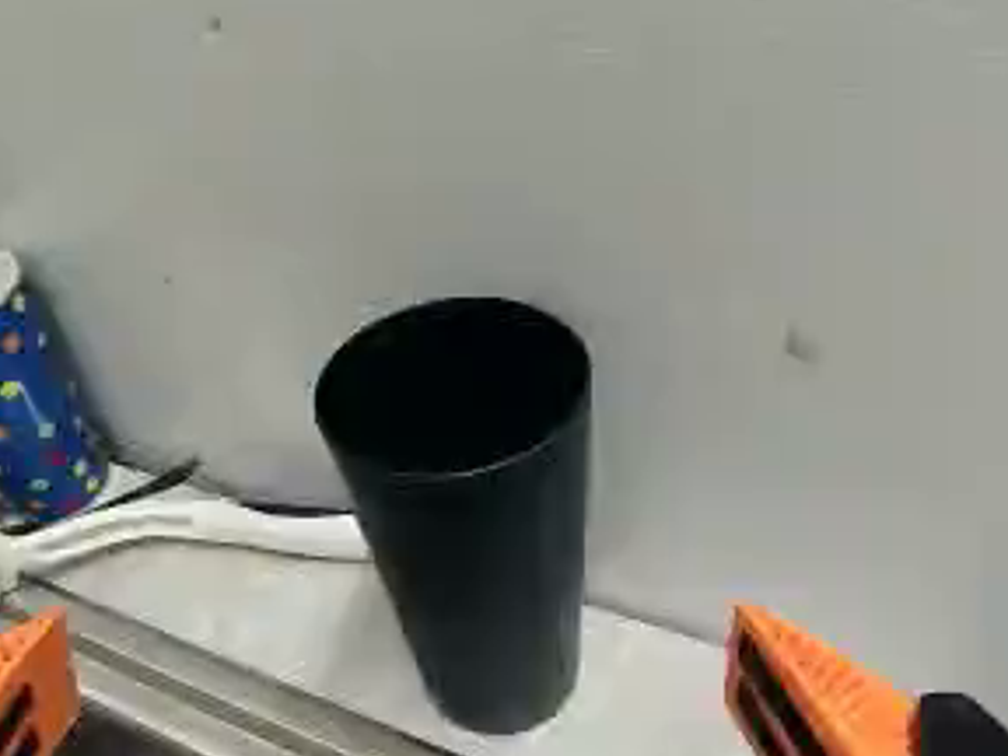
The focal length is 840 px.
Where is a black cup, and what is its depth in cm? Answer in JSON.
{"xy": [449, 407], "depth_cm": 30.8}
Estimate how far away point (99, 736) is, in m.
0.415
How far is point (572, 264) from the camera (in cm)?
27.5
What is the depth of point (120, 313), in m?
0.430
